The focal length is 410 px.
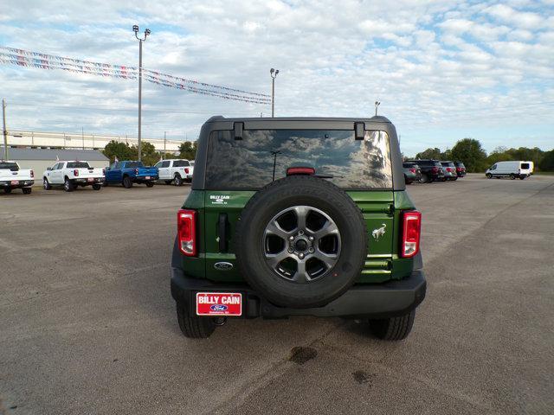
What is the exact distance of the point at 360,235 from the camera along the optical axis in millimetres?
2807

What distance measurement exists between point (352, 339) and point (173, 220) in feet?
27.6

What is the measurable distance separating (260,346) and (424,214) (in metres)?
10.5

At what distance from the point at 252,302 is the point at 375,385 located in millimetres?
1068

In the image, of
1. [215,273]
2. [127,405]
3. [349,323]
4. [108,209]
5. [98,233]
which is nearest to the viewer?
[127,405]

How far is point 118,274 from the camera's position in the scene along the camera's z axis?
5.90 meters

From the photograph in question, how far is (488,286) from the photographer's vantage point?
5461mm

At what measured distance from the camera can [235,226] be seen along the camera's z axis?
293 centimetres

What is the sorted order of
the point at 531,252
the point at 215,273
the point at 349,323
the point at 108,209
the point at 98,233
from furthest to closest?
the point at 108,209 > the point at 98,233 > the point at 531,252 > the point at 349,323 > the point at 215,273

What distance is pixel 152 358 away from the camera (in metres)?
3.36

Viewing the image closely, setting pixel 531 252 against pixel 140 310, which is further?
pixel 531 252

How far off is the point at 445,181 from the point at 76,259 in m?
35.5

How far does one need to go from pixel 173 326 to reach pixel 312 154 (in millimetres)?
2190

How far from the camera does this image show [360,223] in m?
2.82

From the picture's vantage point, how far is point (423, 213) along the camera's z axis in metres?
13.0

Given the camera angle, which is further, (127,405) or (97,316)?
(97,316)

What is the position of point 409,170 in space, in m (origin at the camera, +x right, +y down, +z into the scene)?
(9.71, -2.69, 29.89)

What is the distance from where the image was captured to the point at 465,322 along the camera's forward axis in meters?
4.20

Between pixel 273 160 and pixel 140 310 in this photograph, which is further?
pixel 140 310

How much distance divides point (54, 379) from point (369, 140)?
119 inches

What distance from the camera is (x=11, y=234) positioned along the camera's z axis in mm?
9133

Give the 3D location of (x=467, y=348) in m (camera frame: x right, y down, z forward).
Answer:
(1.67, 1.24, 3.58)

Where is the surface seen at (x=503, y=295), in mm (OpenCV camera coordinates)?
(2818, 1094, 5094)
